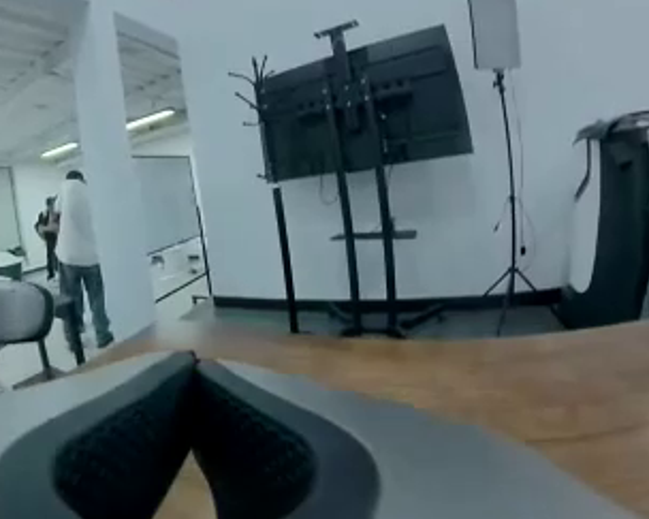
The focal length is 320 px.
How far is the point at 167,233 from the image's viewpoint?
8.849 feet

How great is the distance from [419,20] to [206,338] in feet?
7.031

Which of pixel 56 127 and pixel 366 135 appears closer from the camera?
pixel 366 135

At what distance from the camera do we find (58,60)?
1.796 m

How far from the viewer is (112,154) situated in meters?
1.492

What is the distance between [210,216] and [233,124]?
2.518ft

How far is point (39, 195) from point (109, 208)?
15.349 feet

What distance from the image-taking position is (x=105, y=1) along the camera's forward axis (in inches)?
50.61

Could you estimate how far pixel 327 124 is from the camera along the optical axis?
1.789 meters

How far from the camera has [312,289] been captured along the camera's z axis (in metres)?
2.419

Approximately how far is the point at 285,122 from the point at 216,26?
107.6 cm

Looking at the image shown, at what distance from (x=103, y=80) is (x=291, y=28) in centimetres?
131.6

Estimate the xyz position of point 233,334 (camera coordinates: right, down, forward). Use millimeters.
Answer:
(-166, 147, 607)

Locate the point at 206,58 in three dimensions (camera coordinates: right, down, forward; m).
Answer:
(-0.823, -1.548, 2.068)

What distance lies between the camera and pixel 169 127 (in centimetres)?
418.5

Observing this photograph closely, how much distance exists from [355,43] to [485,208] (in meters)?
1.283

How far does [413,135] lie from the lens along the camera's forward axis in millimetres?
1703

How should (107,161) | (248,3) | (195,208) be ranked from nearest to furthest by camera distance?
(107,161) → (248,3) → (195,208)

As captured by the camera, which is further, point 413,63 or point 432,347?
point 413,63

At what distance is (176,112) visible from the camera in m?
3.794

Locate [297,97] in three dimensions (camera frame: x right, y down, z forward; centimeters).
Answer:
(-11.2, -94.7, 178.4)

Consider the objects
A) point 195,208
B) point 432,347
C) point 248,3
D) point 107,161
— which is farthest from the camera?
point 195,208

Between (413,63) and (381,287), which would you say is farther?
(381,287)
